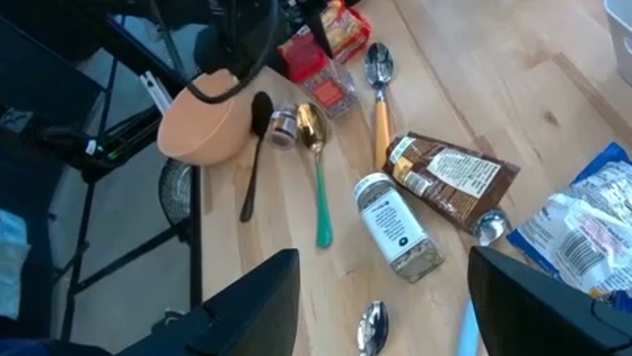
- I want the one farther from the camera, the surface at (154, 231) or the surface at (472, 103). Tell me briefly.
- The surface at (154, 231) sits farther back.
- From the camera's point of view, is the surface at (97, 276) or the surface at (59, 4) farther away? Tell me briefly.
- The surface at (97, 276) is further away.
- Checking: how far is the surface at (116, 250) from my camera right now, in meters? Tell me briefly.
- Looks like 2.33 m.
